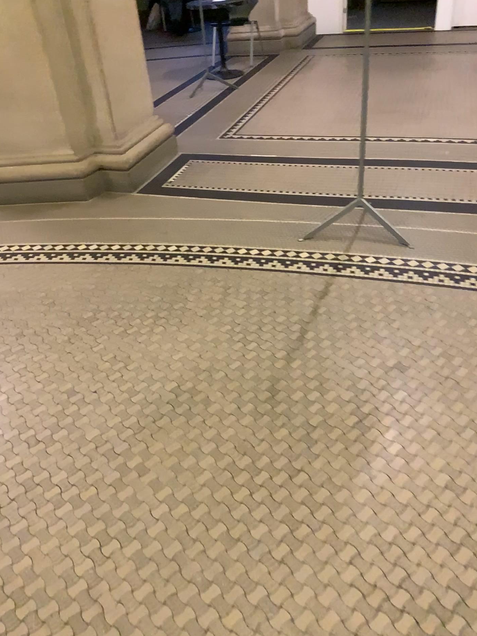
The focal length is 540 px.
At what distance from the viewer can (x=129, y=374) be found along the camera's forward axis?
1.99 metres

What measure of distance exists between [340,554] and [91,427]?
888 mm

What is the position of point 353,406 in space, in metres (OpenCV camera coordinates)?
(0.37, 0.29, 1.77)

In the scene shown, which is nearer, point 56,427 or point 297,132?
point 56,427

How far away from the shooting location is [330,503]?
148cm

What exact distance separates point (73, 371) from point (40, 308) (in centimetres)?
53

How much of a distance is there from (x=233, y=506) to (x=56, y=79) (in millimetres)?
2624

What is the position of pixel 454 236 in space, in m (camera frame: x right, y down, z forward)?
(1.05, -0.40, 2.63)

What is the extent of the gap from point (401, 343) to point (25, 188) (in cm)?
254

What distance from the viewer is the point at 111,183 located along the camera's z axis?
340cm

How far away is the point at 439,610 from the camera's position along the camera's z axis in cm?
123

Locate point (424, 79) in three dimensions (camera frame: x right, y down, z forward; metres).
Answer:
(1.72, -2.20, 4.96)

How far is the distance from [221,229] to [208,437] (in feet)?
4.82

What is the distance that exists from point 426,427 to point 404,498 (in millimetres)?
280

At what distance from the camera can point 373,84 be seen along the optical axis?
4976 millimetres

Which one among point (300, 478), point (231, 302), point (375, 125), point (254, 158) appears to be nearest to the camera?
point (300, 478)

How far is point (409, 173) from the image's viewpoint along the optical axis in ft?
10.7

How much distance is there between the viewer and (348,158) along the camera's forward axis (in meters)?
3.64

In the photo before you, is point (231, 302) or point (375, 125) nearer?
point (231, 302)

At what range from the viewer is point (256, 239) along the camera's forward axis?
277 cm

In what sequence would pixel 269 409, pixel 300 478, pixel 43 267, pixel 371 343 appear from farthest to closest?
pixel 43 267
pixel 371 343
pixel 269 409
pixel 300 478

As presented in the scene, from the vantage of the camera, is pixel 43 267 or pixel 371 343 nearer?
pixel 371 343

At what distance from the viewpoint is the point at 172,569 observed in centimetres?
136
